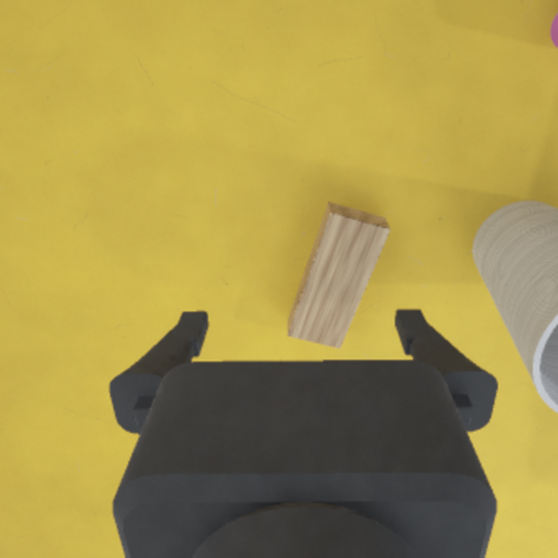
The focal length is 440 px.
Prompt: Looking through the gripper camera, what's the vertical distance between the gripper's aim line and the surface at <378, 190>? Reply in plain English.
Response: In the tool frame, the up-or-down offset from the tool line to the surface at <378, 190> is 0.8 inches up.

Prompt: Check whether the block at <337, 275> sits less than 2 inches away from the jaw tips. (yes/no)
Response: no

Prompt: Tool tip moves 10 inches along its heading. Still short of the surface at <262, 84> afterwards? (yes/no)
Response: no

